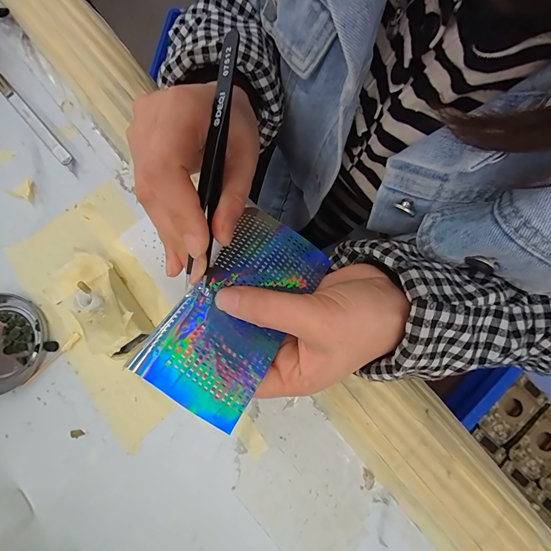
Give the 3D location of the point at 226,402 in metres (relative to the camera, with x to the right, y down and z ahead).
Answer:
(-0.026, 0.068, 0.175)

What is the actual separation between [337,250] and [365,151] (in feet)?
0.23

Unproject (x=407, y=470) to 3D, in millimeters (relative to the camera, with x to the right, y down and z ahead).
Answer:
(97, 143, 239)

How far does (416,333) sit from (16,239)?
0.33m

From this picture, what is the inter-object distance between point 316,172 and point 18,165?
274mm

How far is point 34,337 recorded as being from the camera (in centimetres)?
26.8

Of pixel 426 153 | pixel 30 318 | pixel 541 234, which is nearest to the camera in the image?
pixel 541 234

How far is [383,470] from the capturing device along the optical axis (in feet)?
0.80

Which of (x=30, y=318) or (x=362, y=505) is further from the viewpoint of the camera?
(x=30, y=318)

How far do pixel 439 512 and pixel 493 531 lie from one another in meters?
0.04

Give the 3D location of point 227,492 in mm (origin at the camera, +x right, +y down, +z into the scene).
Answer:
(-36, 163, 244)

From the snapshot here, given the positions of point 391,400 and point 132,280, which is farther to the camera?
point 132,280

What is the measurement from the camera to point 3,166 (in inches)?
11.84

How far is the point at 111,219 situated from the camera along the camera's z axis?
28.8 centimetres

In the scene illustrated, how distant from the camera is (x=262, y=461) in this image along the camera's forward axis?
248mm

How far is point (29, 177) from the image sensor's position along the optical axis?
294 mm

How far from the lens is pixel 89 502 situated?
9.60 inches

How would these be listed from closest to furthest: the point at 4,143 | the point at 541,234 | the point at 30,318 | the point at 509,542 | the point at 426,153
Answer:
the point at 541,234, the point at 426,153, the point at 509,542, the point at 30,318, the point at 4,143

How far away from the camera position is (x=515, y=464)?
1.439ft

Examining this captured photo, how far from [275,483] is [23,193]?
1.059 feet

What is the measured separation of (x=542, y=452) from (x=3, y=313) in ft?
2.13

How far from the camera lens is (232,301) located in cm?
17.7

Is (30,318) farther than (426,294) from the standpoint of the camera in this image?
Yes
